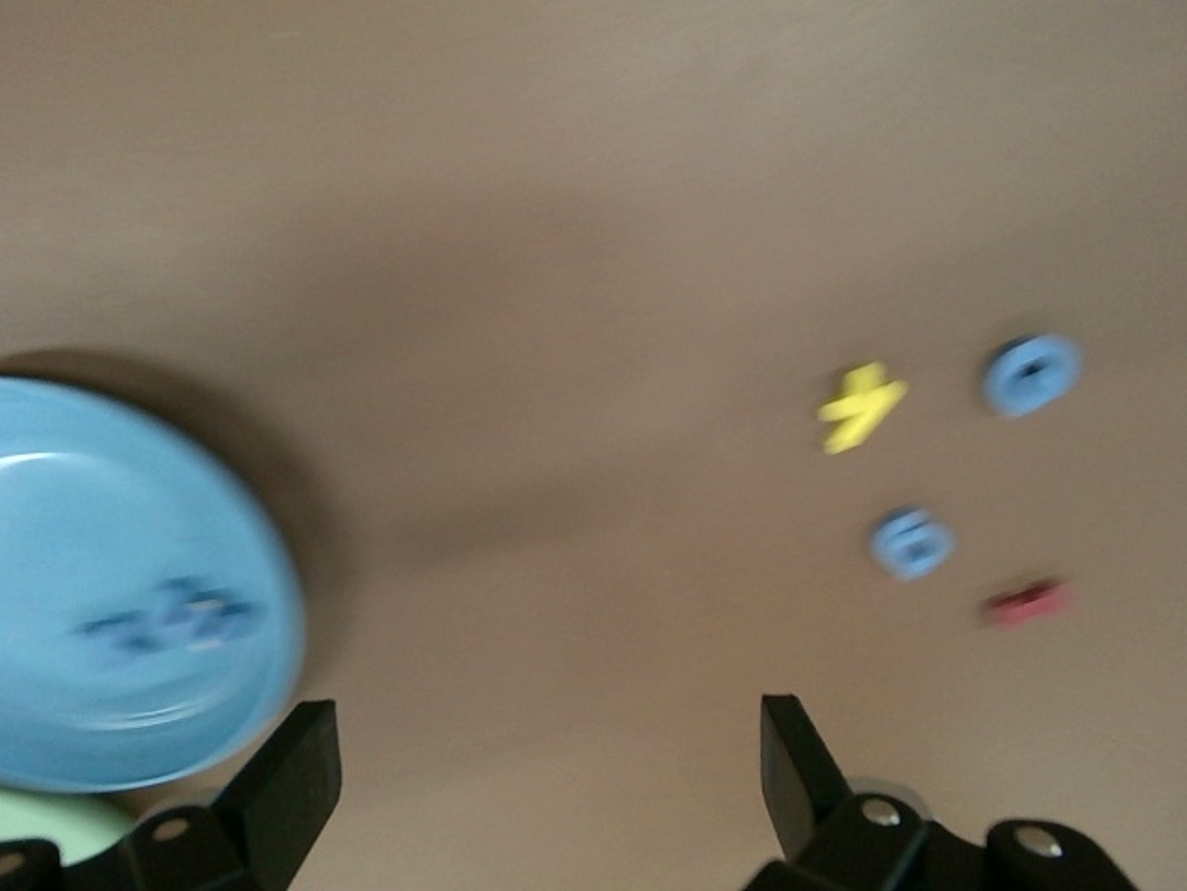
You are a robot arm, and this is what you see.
Which of the blue plate located at (76, 464) or the red letter located at (1024, 600) is the shorter distance from the camera?
A. the red letter
B. the blue plate
Answer:
B.
In the real world, how long is the yellow letter located at (861, 403)?
A. 4.0 centimetres
B. 8.3 centimetres
Answer:
A.
distance from camera to the yellow letter located at (861, 403)?
A. 29.8 centimetres
B. 16.2 centimetres
Answer:
A.
